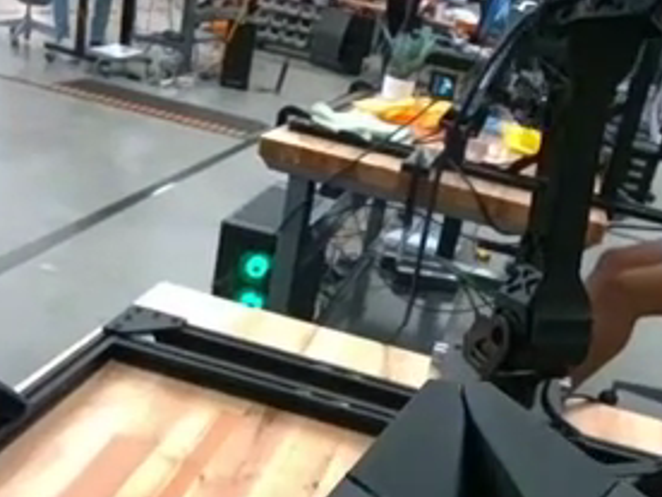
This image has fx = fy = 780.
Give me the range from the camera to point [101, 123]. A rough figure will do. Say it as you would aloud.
Seventeen feet.

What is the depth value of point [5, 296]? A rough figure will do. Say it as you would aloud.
Nine feet.

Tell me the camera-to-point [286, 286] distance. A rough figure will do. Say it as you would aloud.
Seven feet.

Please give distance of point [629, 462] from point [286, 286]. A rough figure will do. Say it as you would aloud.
Five feet.

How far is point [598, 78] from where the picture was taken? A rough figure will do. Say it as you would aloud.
Two feet.

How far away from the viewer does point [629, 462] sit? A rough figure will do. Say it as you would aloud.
Two feet.

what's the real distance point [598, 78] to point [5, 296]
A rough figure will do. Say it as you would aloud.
Eight feet.

